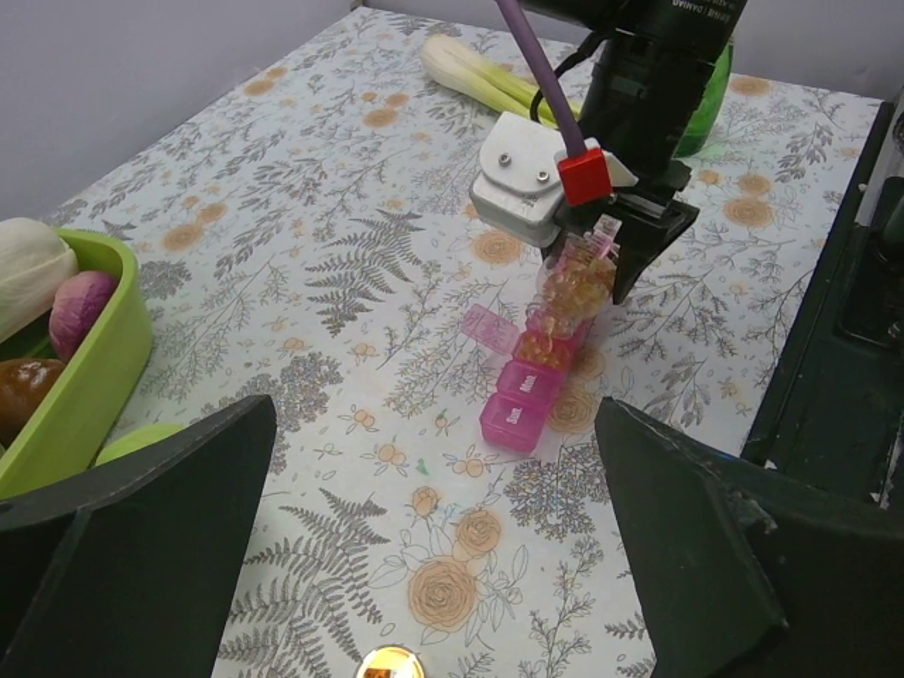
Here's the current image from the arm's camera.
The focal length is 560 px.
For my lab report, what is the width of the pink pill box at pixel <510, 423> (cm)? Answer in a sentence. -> The true width of the pink pill box at pixel <510, 423> is 4.0 centimeters.
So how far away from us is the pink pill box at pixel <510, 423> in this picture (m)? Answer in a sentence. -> Relative to the camera, the pink pill box at pixel <510, 423> sits at a depth of 0.355 meters.
